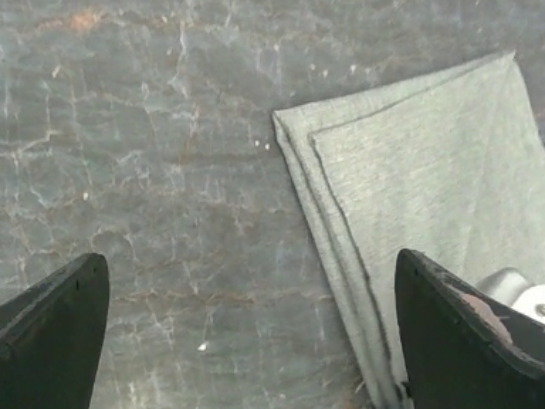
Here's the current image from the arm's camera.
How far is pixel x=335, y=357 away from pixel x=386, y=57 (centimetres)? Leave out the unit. 22.5
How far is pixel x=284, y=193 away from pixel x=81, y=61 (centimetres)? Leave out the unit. 14.7
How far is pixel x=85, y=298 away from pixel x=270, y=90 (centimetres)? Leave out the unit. 29.7
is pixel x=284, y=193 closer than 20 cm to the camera no
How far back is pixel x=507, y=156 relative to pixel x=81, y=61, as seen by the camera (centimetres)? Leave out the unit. 16.1
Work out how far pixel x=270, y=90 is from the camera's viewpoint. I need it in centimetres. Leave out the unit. 40.6
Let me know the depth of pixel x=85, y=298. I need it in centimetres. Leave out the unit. 12.8
